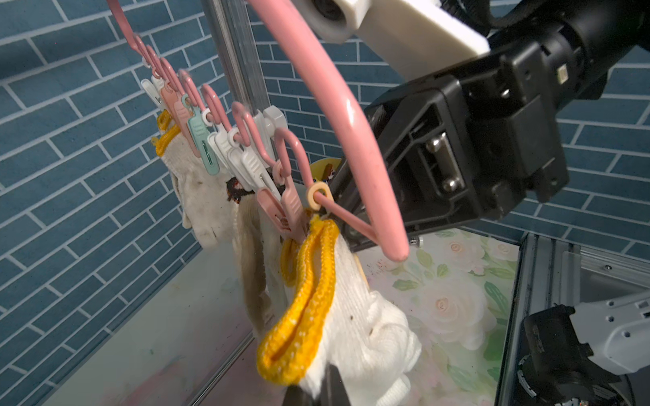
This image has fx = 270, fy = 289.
Query: How far is the spot at (119, 197) beyond the spot at (568, 92) as seen from the camera (inches)? Return JSON.
Result: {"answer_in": 16.2}
Query: Determine whether the spot at (576, 130) is positioned at a distance of less than 10 in from the camera. Return JSON.
Result: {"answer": false}
Query: What's farther from the viewpoint: the spot at (335, 9) or the spot at (27, 71)? Return JSON.
Result: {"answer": "spot at (27, 71)"}
